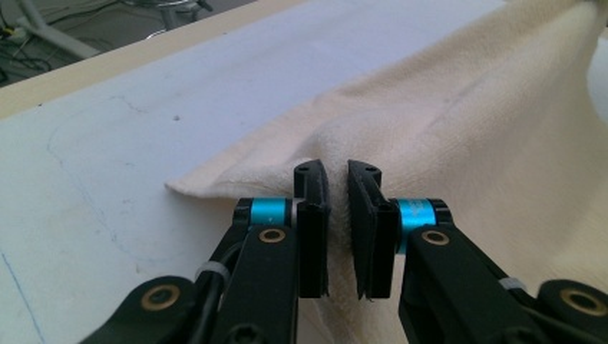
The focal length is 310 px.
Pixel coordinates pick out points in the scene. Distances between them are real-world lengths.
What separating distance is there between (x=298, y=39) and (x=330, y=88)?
3.90 inches

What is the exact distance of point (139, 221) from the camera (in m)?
0.213

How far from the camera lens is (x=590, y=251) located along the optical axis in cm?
22.1

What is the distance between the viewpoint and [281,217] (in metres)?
0.085

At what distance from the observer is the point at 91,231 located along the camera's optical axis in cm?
20.6

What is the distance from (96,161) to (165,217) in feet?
0.267

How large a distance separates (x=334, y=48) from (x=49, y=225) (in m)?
0.321

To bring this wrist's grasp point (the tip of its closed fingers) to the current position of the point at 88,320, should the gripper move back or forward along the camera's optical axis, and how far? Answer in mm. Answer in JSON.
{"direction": "forward", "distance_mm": 60}

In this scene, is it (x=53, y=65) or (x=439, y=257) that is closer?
(x=439, y=257)

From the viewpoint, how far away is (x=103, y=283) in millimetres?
186

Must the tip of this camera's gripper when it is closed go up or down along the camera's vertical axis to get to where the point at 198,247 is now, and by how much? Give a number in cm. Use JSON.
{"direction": "down", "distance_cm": 4.2}

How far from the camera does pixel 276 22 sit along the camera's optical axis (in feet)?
1.306

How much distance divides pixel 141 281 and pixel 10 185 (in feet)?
0.431

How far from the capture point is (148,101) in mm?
288

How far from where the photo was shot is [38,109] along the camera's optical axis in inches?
10.71

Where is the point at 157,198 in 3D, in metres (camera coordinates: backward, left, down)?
(-0.225, 0.107, 0.019)

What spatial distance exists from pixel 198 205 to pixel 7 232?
0.120 metres

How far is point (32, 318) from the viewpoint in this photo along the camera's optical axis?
172 millimetres

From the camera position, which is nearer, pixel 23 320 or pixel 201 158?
pixel 23 320

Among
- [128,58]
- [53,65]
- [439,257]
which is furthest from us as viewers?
[53,65]

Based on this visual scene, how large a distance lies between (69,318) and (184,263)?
2.57 inches

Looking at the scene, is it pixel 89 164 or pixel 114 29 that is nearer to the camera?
pixel 89 164

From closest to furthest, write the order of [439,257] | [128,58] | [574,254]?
1. [439,257]
2. [574,254]
3. [128,58]

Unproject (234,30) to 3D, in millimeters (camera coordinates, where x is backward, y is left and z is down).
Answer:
(-377, 85, -172)

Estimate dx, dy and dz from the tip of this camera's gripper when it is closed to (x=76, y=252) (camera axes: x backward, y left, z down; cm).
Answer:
(-8.3, 15.5, 4.4)

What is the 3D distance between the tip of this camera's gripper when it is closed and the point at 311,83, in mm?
230

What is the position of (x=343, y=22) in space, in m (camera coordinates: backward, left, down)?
(-0.413, -0.052, -0.200)
